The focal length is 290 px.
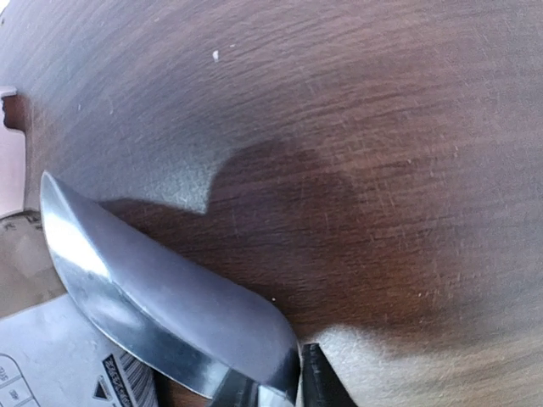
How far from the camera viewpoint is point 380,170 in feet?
0.309

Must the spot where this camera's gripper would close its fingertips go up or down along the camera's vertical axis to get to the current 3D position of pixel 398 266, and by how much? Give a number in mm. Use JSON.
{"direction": "up", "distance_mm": 31}

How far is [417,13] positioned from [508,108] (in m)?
0.047

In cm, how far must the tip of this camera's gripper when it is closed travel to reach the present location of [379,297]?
4.2

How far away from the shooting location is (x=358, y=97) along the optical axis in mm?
94

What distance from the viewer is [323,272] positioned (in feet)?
0.343

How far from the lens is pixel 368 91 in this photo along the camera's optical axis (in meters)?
0.092

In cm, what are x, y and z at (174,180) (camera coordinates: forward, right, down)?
(12.4, -4.6, -1.0)

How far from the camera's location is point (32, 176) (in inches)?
7.17

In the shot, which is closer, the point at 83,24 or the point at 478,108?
the point at 478,108

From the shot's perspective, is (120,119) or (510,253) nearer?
(510,253)

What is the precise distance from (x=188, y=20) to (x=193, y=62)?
24 millimetres

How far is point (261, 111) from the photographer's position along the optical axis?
10.7 centimetres

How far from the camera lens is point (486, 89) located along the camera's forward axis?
7.7 cm

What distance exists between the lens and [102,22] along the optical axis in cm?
13.8

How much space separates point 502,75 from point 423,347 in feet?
0.350

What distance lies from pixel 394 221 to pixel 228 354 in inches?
2.69

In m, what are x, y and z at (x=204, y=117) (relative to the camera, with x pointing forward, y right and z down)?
(0.116, -0.030, -0.036)

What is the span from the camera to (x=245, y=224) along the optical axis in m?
0.114

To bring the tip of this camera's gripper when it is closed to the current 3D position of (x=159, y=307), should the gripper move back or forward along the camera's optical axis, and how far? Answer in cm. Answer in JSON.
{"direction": "back", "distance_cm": 2.8}

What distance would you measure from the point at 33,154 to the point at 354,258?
0.252 metres

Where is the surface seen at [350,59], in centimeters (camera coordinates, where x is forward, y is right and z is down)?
(9.3, 2.7, -5.1)

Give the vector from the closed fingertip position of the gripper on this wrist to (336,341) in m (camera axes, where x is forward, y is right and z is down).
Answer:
(0.013, 0.023, 0.002)

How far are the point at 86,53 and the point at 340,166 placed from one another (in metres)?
0.178

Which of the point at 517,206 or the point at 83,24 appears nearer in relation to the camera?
the point at 517,206
